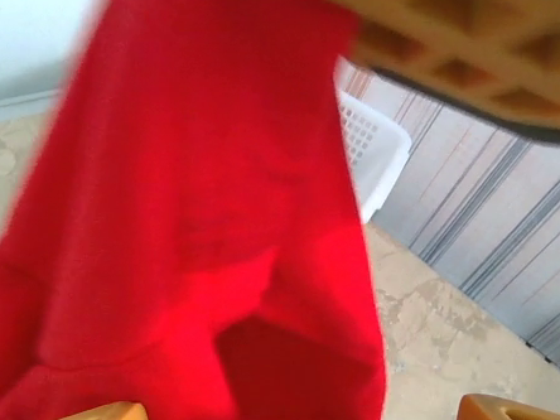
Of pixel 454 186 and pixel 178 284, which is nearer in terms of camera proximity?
pixel 178 284

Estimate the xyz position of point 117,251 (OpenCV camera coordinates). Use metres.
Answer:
(-0.027, 0.007, 0.083)

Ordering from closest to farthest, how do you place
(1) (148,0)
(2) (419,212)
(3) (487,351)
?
(1) (148,0), (3) (487,351), (2) (419,212)

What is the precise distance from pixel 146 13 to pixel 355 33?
0.092ft

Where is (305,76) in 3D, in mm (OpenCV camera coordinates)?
(4, -19, 72)

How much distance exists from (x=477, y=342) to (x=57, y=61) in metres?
0.668

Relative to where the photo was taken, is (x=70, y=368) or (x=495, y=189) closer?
(x=70, y=368)

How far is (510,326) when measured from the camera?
2.220ft

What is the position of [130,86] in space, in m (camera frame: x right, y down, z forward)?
(-0.022, -0.018, 0.073)

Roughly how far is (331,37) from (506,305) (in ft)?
2.289

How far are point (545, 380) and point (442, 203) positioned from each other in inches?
10.20

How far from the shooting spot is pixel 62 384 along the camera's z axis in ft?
0.313

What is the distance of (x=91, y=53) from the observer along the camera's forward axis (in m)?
0.078

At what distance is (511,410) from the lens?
0.261 ft

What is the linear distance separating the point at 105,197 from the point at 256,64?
3.2 cm

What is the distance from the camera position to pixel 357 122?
685 millimetres

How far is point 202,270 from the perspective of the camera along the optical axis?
0.290ft

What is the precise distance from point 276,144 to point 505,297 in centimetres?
67.9

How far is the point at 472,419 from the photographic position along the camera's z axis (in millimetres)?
83

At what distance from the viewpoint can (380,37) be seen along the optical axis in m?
0.065

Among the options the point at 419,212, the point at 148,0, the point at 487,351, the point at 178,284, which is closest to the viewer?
the point at 148,0

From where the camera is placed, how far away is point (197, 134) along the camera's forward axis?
77 millimetres
